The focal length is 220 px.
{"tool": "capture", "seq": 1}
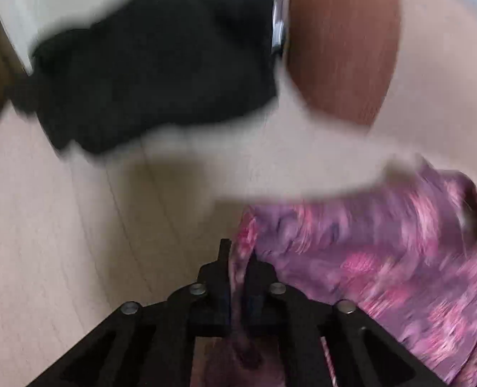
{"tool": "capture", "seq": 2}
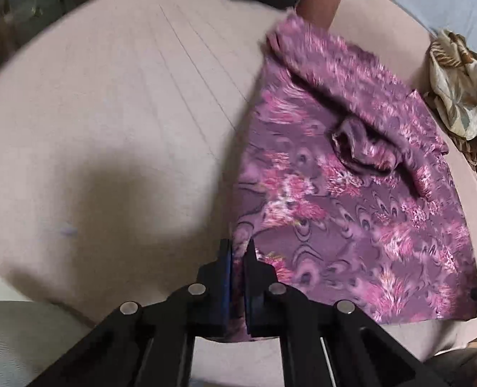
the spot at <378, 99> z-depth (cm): 32
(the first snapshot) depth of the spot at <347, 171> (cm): 19
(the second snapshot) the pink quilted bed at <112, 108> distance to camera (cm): 18
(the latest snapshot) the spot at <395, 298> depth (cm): 17
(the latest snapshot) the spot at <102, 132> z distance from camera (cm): 17
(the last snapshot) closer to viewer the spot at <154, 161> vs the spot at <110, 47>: spot at <154, 161>
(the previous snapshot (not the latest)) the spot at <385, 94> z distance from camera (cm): 17
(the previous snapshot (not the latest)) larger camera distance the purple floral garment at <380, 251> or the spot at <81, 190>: spot at <81, 190>
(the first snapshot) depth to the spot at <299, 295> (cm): 7
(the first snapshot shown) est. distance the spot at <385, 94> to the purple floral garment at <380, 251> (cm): 16
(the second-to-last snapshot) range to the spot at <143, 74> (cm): 14
